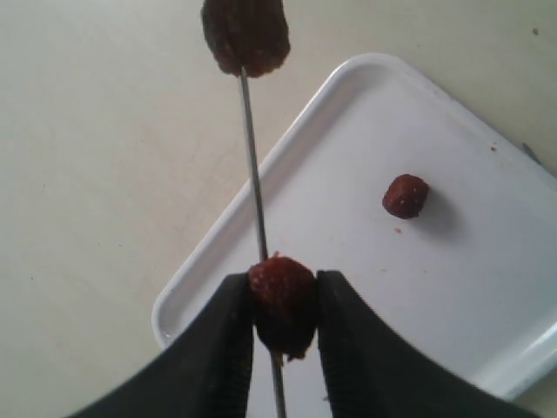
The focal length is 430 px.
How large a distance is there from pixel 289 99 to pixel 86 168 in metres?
0.179

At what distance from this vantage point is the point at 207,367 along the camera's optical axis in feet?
0.240

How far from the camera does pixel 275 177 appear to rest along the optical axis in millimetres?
280

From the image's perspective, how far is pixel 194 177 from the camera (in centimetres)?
30.8

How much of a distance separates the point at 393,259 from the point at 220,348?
19.7 cm

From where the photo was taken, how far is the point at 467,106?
23.7 cm

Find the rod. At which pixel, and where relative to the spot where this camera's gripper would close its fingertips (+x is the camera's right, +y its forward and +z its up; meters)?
(254,165), offset (-0.016, 0.156, 0.047)

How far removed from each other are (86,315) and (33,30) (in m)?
0.237

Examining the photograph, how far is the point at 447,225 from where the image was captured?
0.246 metres

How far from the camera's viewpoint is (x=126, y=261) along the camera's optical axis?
1.112ft

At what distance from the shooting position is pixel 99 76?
0.329m

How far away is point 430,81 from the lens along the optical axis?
0.237 meters

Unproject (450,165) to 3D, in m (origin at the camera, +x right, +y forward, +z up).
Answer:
(0.097, 0.242, 0.013)

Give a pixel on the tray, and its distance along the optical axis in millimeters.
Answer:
(487, 288), 242 millimeters

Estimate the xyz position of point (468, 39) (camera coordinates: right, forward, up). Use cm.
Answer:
(10.3, 23.4, 8.1)

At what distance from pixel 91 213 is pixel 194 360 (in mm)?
303

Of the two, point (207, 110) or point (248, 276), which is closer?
point (248, 276)

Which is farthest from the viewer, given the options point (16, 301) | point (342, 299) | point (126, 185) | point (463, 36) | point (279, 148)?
point (16, 301)

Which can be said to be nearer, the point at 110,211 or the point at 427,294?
the point at 427,294
